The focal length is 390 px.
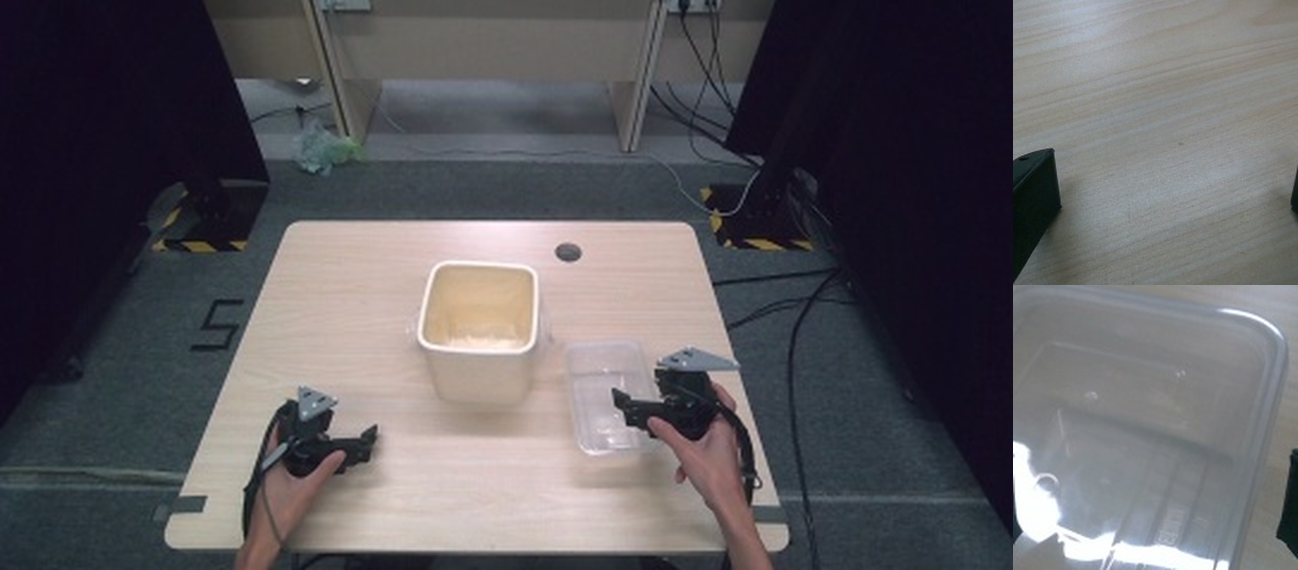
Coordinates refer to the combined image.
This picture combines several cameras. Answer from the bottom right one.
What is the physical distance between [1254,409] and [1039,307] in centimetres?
15.3

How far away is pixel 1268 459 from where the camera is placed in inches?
7.54

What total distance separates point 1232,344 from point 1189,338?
0.025 metres

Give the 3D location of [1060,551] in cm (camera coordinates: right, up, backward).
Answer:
(-4.1, -5.4, -16.3)

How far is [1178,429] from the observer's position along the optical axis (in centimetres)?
19.8

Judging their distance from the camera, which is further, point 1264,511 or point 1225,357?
point 1225,357

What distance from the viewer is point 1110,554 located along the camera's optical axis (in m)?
0.162

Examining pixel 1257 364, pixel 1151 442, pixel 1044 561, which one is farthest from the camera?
pixel 1257 364

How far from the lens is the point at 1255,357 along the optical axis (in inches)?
8.95

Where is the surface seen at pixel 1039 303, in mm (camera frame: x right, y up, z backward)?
(-78, 83, -257)

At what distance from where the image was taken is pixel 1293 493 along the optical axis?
92 mm

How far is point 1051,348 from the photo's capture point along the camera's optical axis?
0.756 ft

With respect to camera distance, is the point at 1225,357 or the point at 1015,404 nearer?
the point at 1015,404

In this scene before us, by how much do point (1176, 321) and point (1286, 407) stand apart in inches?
3.32

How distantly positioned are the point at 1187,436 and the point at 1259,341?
3.18 inches

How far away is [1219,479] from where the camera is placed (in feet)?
0.600

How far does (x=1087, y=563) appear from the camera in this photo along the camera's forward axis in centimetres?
15.9

